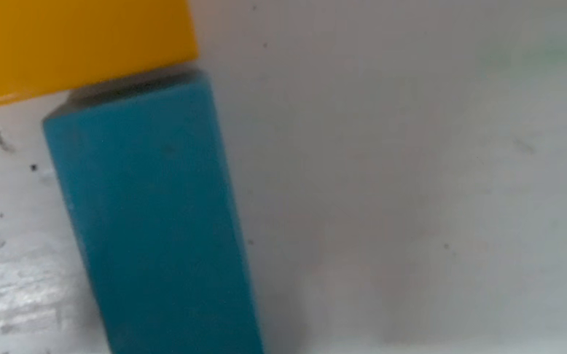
From the camera, how far is the point at (368, 18)?
[A] 166 mm
[B] 286 mm
[C] 492 mm
[D] 97 mm

[D] 97 mm

So is the point at (286, 164) further from the camera than 140 mm, would you say?
[A] Yes
[B] No

[B] No

Along the viewing direction, how far away is the point at (105, 136)?
[A] 80 mm
[B] 775 mm
[C] 363 mm
[D] 170 mm

[A] 80 mm

What's the range from the camera to the point at (280, 124)?
[A] 167 mm
[B] 100 mm

[B] 100 mm

How far away does the point at (184, 132) sit from the point where this was shot?
[A] 82 mm
[B] 40 mm

[A] 82 mm

depth of the point at (382, 274)
[A] 53 mm
[B] 115 mm

[B] 115 mm

